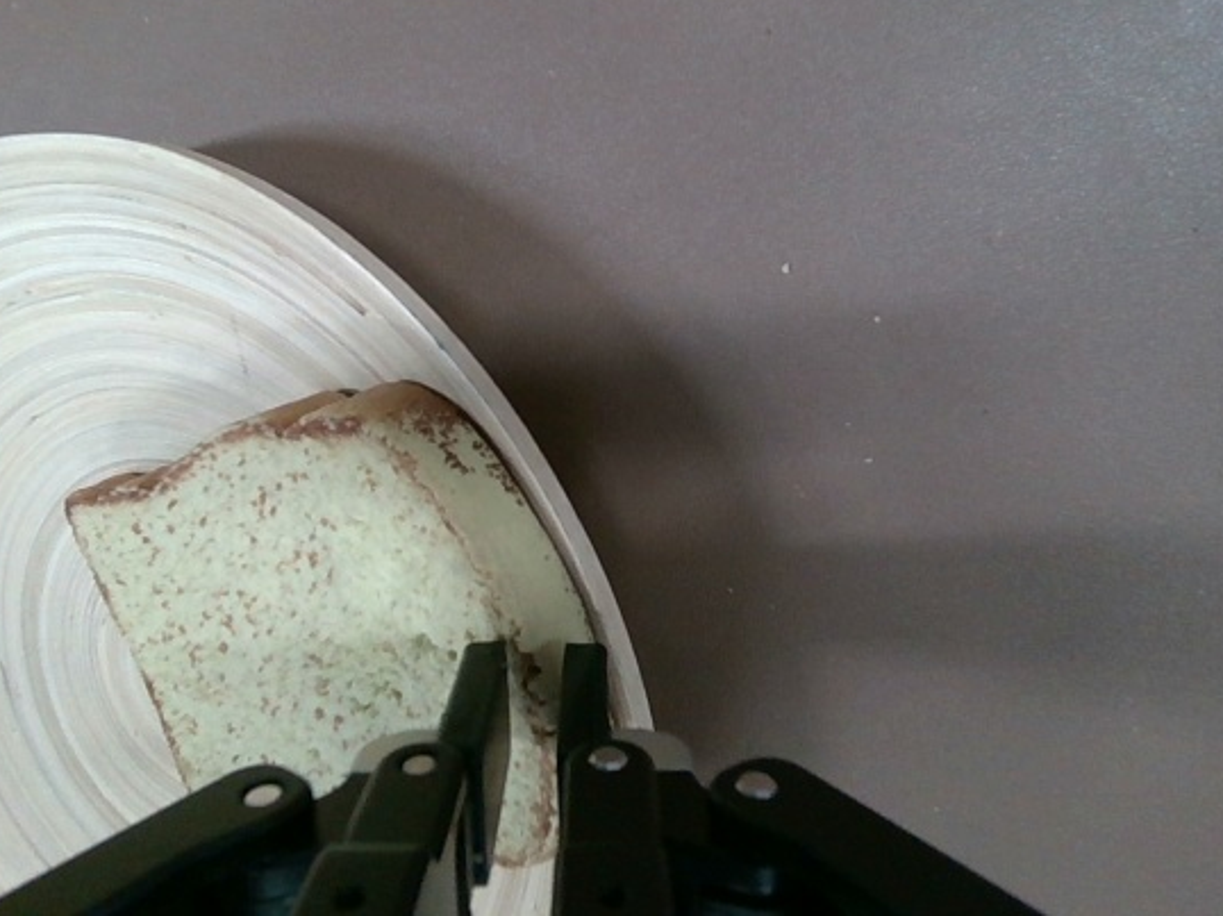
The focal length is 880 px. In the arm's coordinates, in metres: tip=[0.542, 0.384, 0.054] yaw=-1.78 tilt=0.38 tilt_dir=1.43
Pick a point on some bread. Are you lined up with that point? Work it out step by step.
Bread: at (292, 601)
Spot straight below the gripper: (622, 593)
Offset right in the image: about -0.045 m
Offset up in the image: about 0.016 m
Image right, in the arm's axes = (cos(yaw), sin(yaw)) = (cos(-1.78), sin(-1.78)) = (-0.208, -0.978)
Image up, in the arm's axes = (-sin(yaw), cos(yaw)) = (0.978, -0.208)
Move = offset right * image right + offset up * image up = -0.045 * (-0.208, -0.978) + 0.016 * (0.978, -0.208) = (0.025, 0.041) m
New position = tip + move = (0.542, 0.384) + (0.025, 0.041) = (0.567, 0.425) m
Length of the move = sqrt(0.025^2 + 0.041^2) = 0.048 m
Lined up (within 0.02 m)? 0.048 >= 0.02, so no
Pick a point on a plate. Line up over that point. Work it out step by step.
Plate: at (19, 396)
Spot straight below the gripper: (622, 593)
Offset right in the image: about -0.164 m
Offset up in the image: about 0.044 m
Image right, in the arm's axes = (cos(yaw), sin(yaw)) = (cos(-1.78), sin(-1.78)) = (-0.208, -0.978)
Image up, in the arm's axes = (-sin(yaw), cos(yaw)) = (0.978, -0.208)
Move = offset right * image right + offset up * image up = -0.164 * (-0.208, -0.978) + 0.044 * (0.978, -0.208) = (0.077, 0.151) m
New position = tip + move = (0.542, 0.384) + (0.077, 0.151) = (0.619, 0.535) m
Length of the move = sqrt(0.077^2 + 0.151^2) = 0.169 m
Already lined up (within 0.02 m)? 0.169 >= 0.02, so no
